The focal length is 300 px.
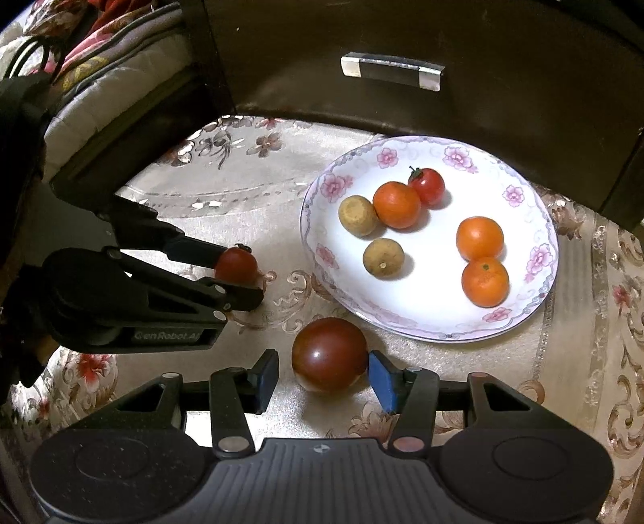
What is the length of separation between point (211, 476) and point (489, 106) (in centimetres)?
28.8

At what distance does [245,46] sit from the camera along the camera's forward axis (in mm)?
253

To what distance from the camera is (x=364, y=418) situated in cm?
16.0

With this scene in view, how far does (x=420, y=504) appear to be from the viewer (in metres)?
0.039

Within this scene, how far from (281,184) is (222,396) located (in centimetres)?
23.0

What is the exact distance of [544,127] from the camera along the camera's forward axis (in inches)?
6.77

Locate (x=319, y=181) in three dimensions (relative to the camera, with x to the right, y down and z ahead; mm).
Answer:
(-3, -78, 218)

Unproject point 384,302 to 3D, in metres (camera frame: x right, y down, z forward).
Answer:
(0.038, 0.011, 0.184)

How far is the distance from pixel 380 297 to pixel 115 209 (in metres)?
0.179

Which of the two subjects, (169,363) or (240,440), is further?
(169,363)

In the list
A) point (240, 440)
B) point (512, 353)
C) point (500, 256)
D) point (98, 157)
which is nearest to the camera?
point (240, 440)

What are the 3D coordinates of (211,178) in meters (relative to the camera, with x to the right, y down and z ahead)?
(-0.120, -0.114, 0.291)

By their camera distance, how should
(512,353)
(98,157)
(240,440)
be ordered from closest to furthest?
(240,440) < (512,353) < (98,157)

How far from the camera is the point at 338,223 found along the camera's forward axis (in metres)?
0.218

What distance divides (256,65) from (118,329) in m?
0.327

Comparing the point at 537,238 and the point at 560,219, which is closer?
the point at 537,238

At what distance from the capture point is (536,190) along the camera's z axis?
21.2cm

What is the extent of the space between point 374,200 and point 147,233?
0.510ft

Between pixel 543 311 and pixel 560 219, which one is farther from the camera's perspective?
pixel 560 219

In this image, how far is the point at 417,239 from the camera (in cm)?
20.8

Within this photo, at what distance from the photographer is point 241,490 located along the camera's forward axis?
4.2cm

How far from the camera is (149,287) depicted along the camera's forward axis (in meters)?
0.115

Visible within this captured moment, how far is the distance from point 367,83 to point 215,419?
0.293 metres
